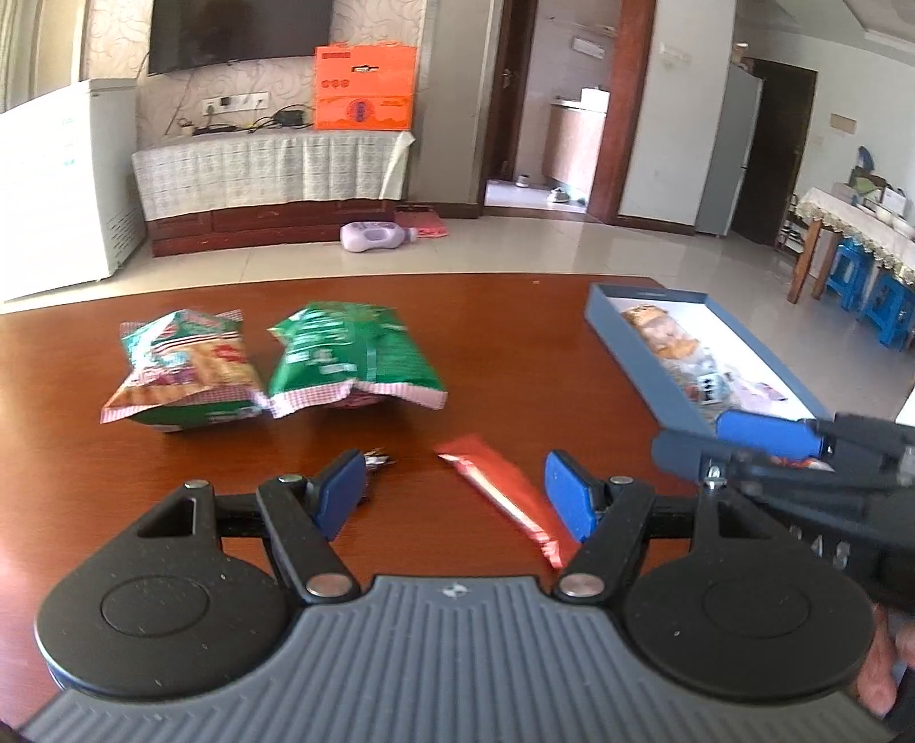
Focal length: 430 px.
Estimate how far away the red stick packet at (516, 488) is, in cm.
25.6
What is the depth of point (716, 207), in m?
2.95
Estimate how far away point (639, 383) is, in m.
0.35
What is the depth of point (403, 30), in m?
1.67
